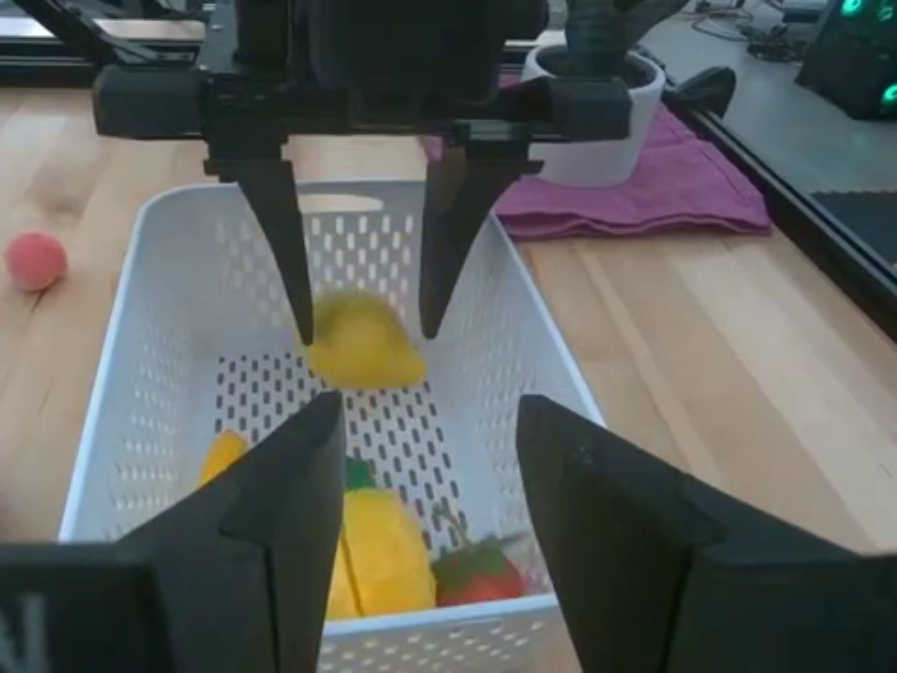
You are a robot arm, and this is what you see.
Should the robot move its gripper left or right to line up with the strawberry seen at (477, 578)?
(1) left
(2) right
2
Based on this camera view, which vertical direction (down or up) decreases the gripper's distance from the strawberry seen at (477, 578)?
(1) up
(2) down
2
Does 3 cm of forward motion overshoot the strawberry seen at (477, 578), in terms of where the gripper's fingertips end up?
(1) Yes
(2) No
2
